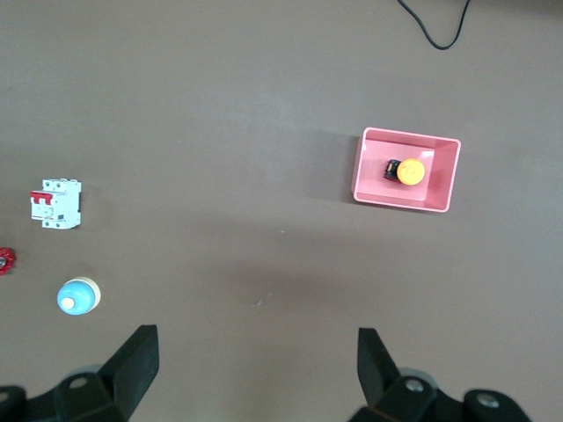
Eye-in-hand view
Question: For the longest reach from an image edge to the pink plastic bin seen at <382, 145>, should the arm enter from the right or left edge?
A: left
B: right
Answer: A: left

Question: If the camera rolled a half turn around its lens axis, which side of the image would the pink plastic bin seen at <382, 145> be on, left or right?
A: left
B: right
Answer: A: left

